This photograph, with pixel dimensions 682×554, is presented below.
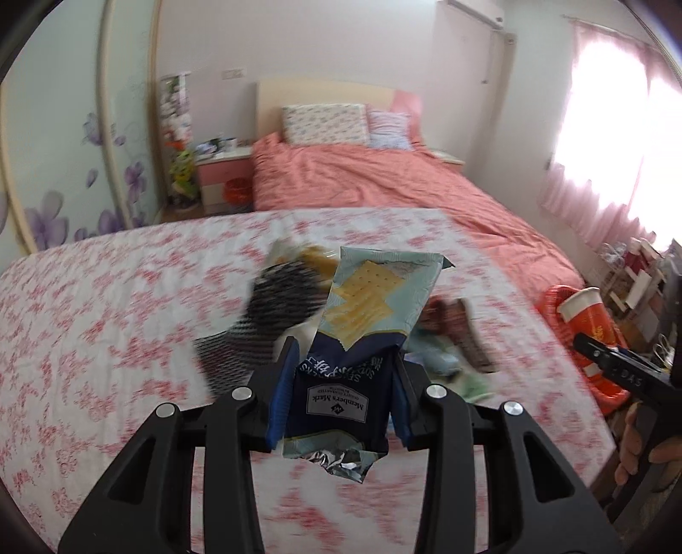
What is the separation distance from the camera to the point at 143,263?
1.046 ft

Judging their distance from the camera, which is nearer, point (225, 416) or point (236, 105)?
point (225, 416)

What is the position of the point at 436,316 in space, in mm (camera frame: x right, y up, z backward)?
(84, -33, -217)

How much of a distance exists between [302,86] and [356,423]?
2.283 metres

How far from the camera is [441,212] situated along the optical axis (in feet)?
1.750

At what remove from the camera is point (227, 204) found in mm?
1842

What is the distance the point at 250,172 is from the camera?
1735 mm

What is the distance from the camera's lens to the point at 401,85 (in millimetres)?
1945

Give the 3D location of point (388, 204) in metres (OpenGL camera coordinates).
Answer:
(0.223, 0.339, -1.162)

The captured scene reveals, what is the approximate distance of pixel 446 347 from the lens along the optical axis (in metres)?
0.242

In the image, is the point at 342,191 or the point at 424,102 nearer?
the point at 342,191

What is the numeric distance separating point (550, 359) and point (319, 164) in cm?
154.6

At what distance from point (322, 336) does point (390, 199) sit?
3.944 ft

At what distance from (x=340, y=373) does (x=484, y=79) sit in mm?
3423

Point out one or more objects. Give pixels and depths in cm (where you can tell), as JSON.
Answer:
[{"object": "floral tabletop", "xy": [106, 298]}, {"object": "cracker wrapper", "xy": [366, 328], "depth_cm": 10.4}]

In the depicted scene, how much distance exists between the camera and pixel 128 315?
0.244 meters

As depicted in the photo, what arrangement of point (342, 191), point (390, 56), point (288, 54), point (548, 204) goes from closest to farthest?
1. point (342, 191)
2. point (288, 54)
3. point (390, 56)
4. point (548, 204)

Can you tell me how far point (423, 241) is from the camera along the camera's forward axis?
42.8 centimetres
